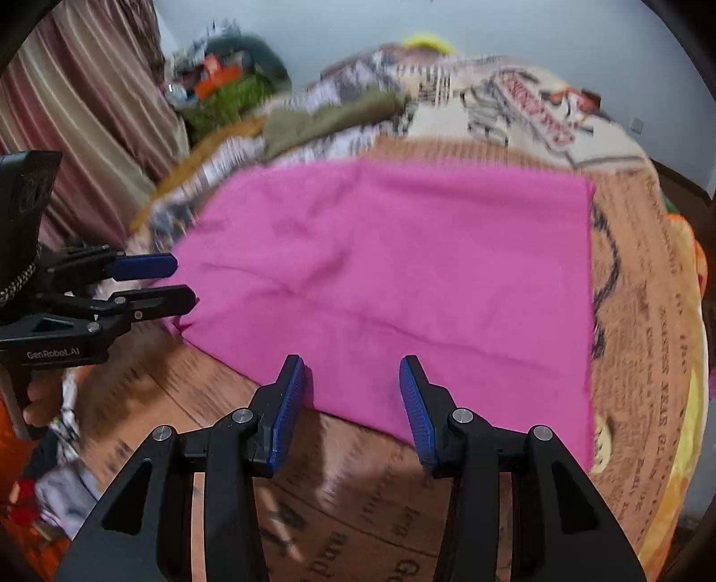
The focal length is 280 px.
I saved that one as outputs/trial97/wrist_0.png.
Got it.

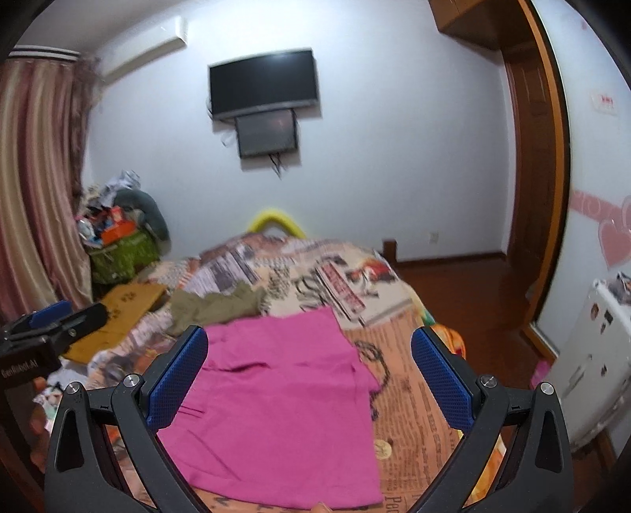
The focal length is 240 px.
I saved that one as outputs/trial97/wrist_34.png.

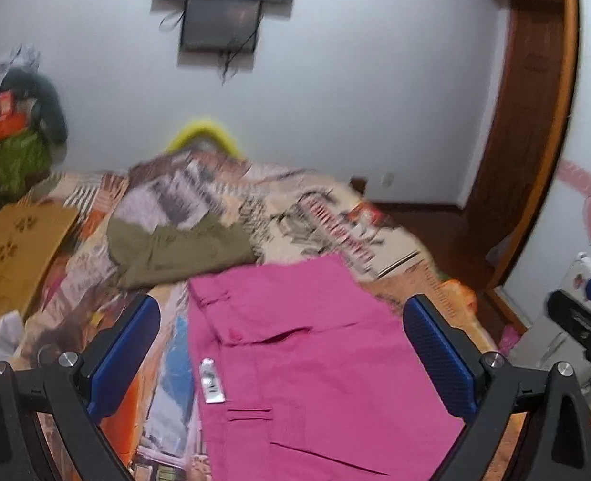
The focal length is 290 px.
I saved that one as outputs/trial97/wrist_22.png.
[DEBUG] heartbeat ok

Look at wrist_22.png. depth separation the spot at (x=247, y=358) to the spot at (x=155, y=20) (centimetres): 72.8
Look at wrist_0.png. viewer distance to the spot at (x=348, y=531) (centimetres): 8.0
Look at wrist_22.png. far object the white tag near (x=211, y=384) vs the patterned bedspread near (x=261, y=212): patterned bedspread
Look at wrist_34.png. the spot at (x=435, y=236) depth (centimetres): 180.2
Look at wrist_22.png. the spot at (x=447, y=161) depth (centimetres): 207.6
